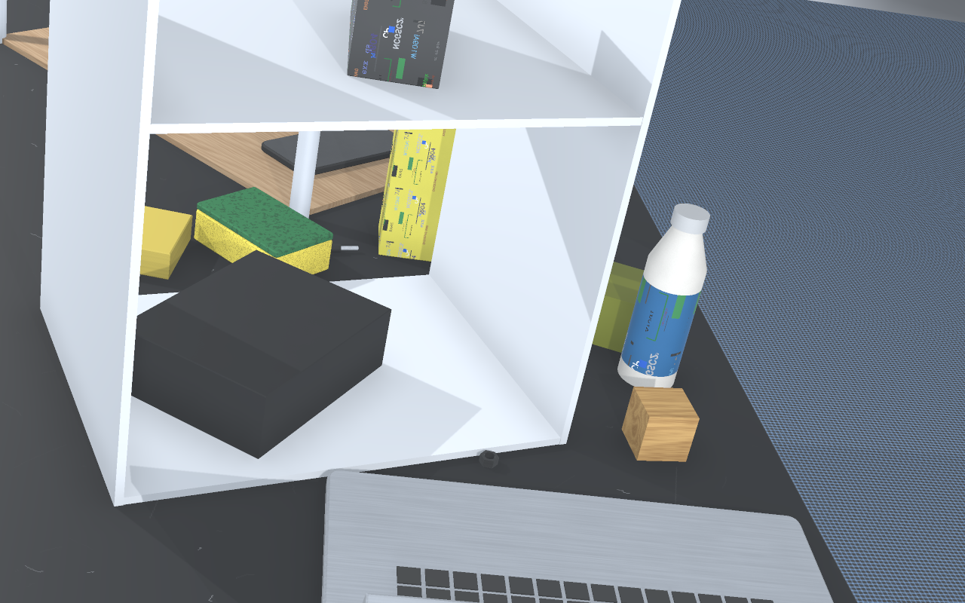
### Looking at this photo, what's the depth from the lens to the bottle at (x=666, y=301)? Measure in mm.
~1159 millimetres.

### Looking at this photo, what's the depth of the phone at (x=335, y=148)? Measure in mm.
~1484 millimetres.

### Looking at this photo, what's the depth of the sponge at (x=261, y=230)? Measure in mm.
~1244 millimetres.

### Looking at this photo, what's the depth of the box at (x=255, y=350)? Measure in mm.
~1030 millimetres.

